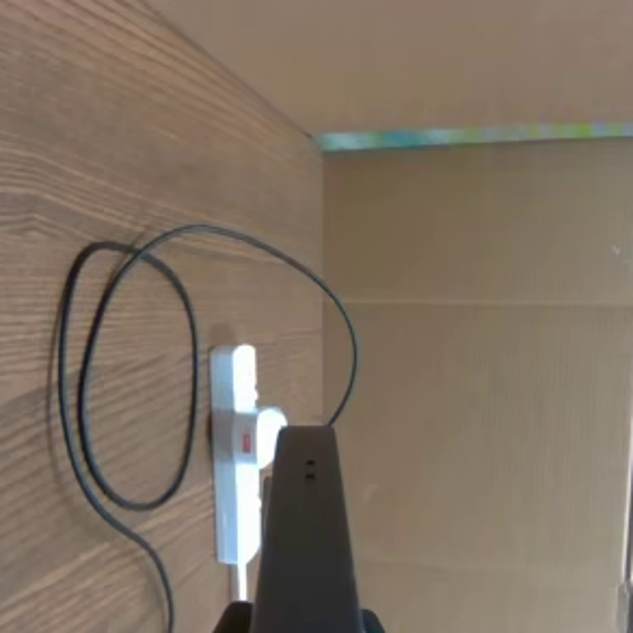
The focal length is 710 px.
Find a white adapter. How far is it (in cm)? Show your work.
Location: (247, 424)
Edge pixels: (246, 345), (253, 555)
Apparent span = sqrt((253 - 246)^2 + (555 - 345)^2) = 210 px
Real span ≈ 20.2 cm
Distance = focal length * real span / apparent span = 710 * 20.2 / 210 = 68.3 cm
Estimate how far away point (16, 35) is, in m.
0.375
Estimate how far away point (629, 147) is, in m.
0.876
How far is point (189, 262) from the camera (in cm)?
58.9
